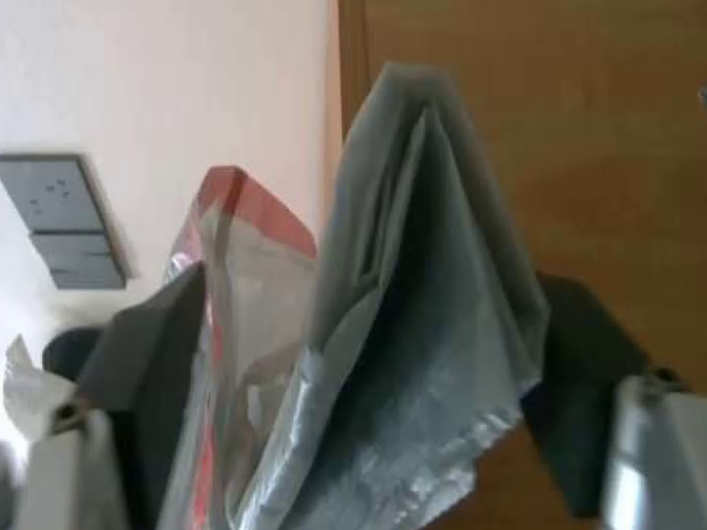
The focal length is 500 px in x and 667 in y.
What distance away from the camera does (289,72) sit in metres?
0.404

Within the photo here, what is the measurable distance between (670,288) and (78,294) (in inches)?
24.54

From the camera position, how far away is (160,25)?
0.367m

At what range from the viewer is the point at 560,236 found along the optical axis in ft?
0.599

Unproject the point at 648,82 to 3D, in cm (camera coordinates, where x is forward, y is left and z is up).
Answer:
(22.3, -12.5, 5.8)

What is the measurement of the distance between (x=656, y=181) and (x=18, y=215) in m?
0.561

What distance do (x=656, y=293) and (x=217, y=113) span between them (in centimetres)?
35.0

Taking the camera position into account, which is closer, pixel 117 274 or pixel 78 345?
pixel 117 274

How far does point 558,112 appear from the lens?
0.209 meters

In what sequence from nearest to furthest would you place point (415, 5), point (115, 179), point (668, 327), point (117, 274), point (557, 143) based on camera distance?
1. point (668, 327)
2. point (557, 143)
3. point (415, 5)
4. point (115, 179)
5. point (117, 274)

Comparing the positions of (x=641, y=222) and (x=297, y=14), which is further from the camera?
(x=297, y=14)

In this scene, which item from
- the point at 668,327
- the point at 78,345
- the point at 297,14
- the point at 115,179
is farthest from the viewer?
the point at 78,345

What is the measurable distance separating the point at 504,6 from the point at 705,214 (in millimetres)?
105

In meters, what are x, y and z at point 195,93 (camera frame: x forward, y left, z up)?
(0.411, 0.135, 0.110)

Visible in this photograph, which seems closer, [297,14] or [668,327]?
[668,327]

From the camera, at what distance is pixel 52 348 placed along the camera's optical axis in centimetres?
65.9

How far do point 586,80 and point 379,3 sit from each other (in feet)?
0.303

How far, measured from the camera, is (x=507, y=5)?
0.238 metres

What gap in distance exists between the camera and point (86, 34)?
0.367 m

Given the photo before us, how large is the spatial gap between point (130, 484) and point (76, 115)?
0.420 metres

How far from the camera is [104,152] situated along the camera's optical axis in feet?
1.473

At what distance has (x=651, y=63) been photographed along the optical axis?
228 millimetres

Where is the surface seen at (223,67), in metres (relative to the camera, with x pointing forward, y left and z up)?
(0.397, 0.107, 0.122)
